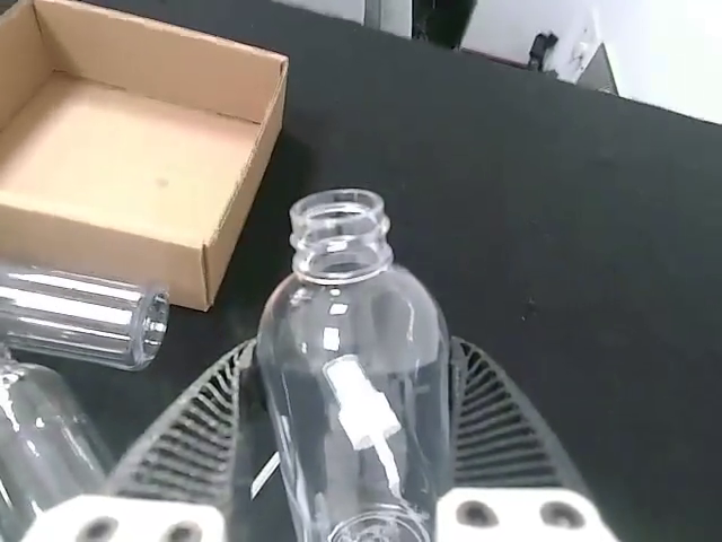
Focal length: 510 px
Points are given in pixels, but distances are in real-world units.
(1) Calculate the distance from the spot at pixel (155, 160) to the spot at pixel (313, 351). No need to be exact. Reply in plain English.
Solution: As the crow flies, the spot at pixel (155, 160) to the spot at pixel (313, 351) is 9 in.
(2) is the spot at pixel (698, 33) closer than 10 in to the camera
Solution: Nope.
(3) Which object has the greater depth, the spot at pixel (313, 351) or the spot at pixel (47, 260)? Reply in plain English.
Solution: From the camera's viewpoint, the farther of the spot at pixel (313, 351) and the spot at pixel (47, 260) is the spot at pixel (47, 260).
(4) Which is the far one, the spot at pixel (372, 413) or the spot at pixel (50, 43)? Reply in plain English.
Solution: Of the spot at pixel (372, 413) and the spot at pixel (50, 43), the one with the larger depth is the spot at pixel (50, 43).
